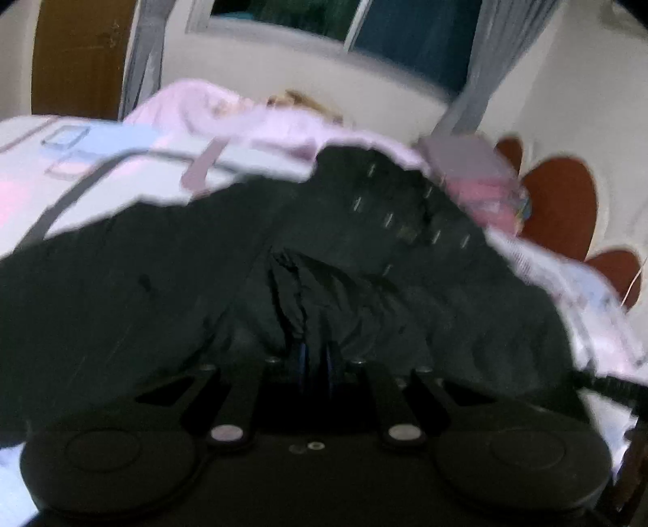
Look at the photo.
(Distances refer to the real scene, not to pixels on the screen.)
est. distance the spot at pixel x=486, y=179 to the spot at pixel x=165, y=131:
127.4 cm
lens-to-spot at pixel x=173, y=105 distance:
70.4 cm
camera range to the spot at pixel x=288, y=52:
126.8 cm
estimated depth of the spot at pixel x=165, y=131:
36.4 cm
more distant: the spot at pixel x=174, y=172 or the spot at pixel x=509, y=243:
the spot at pixel x=509, y=243
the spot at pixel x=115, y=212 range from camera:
20.1 cm
